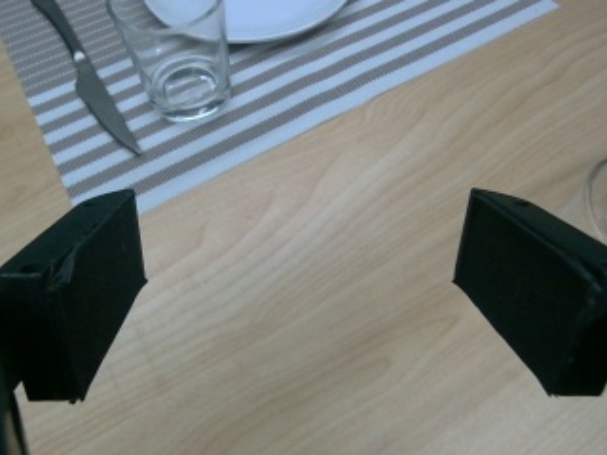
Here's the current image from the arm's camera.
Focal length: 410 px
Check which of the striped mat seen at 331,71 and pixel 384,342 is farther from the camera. The striped mat seen at 331,71
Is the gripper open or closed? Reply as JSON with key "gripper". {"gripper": "open"}
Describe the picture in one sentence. Two black gripper fingers are held over a light wooden table, with a knife, a clear glass and part of a white plate on a striped mat.
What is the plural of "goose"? The plural of "goose" is "geese".
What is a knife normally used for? A knife is normally used for cutting food.
